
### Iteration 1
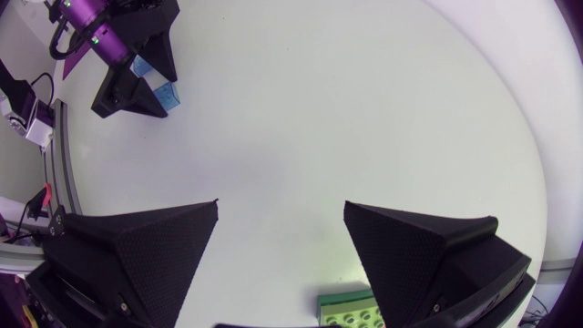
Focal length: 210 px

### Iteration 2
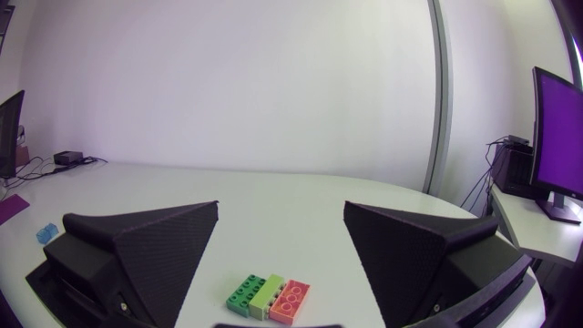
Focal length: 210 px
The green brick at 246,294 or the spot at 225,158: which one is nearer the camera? It's the green brick at 246,294.
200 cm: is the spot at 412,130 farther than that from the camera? no
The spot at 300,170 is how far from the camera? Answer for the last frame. Its depth is about 81.5 cm.
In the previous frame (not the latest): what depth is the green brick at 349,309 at Somewhere near 14.3 cm.
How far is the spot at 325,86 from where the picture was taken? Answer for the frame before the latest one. Roughly 25.0 cm from the viewpoint.
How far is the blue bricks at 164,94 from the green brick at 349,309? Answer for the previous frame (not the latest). Looks like 32.2 cm.
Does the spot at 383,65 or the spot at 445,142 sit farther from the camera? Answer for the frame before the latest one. Looks like the spot at 383,65.
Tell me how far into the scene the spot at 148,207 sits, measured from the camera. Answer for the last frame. I'd say 44.3 cm.
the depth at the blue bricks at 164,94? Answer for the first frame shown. Estimated at 23.3 cm.
